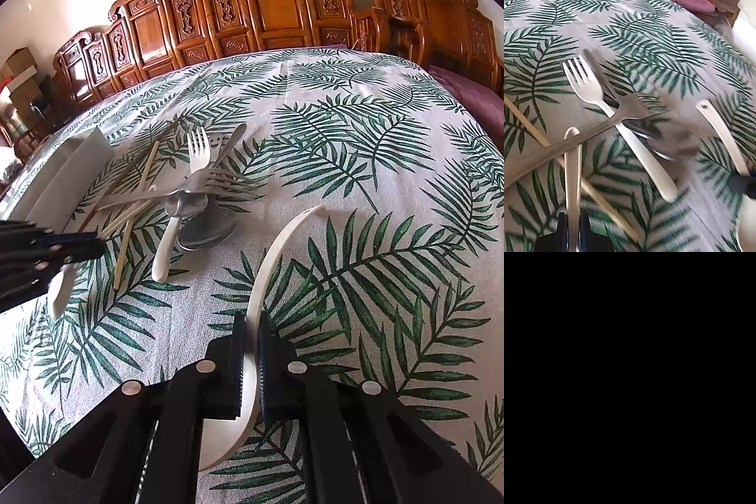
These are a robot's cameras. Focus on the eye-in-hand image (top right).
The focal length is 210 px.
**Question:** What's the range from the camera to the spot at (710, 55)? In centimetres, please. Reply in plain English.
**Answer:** From the lens, the spot at (710, 55) is about 31.3 centimetres away.

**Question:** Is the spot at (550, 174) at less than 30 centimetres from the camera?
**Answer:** Yes

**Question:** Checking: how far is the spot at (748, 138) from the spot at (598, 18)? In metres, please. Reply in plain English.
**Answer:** distance from the spot at (748, 138) to the spot at (598, 18) is roughly 0.270 metres

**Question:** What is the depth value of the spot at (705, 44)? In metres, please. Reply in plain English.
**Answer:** In camera coordinates, the spot at (705, 44) has a depth of 0.336 metres.

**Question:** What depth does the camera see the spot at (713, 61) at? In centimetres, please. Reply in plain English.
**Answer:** The spot at (713, 61) lies at roughly 30.3 centimetres from the camera.

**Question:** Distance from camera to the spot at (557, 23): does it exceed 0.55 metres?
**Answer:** No

